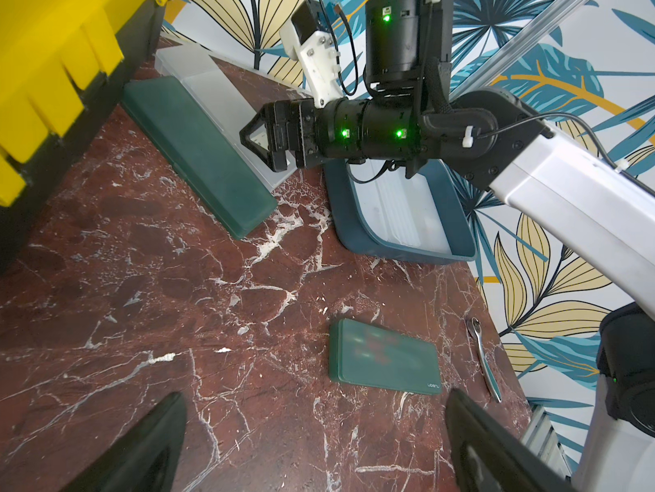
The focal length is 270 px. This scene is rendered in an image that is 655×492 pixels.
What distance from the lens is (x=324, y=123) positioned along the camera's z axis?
0.970 feet

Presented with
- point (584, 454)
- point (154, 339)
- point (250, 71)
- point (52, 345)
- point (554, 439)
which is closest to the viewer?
point (52, 345)

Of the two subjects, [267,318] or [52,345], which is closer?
[52,345]

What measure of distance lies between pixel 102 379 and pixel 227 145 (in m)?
0.259

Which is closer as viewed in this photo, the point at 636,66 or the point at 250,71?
the point at 250,71

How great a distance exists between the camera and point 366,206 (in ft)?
1.465

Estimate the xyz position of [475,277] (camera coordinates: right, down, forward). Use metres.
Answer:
(0.399, 0.079, 0.765)

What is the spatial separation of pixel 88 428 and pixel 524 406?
764 mm

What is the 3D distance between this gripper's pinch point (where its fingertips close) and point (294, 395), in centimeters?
23.5

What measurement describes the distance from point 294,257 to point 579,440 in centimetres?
74.6

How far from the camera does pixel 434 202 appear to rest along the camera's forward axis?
66.5 centimetres

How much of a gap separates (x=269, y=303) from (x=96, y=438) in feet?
0.583

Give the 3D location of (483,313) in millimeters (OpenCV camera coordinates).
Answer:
(368, 148, 670)

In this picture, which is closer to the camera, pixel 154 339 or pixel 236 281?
pixel 154 339

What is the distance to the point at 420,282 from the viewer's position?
54.7cm

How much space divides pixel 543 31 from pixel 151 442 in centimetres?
92.5

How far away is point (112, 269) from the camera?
9.42 inches

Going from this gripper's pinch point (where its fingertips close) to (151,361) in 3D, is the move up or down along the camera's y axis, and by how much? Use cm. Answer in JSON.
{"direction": "down", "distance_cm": 4.5}

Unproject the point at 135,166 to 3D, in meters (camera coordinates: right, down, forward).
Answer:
(-0.207, -0.080, 0.285)

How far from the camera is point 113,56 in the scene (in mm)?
168

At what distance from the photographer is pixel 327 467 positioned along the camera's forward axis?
0.975 ft

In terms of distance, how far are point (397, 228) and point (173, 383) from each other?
0.377 metres

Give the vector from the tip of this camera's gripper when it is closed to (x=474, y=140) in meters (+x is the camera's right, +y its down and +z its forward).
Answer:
(0.118, -0.126, 0.122)

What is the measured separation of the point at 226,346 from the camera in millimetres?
277

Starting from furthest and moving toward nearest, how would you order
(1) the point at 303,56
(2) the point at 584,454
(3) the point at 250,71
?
(3) the point at 250,71, (2) the point at 584,454, (1) the point at 303,56

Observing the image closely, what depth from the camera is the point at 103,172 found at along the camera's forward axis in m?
0.264

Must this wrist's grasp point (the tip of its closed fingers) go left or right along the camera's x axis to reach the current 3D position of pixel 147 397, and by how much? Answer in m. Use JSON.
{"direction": "left", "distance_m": 0.146}
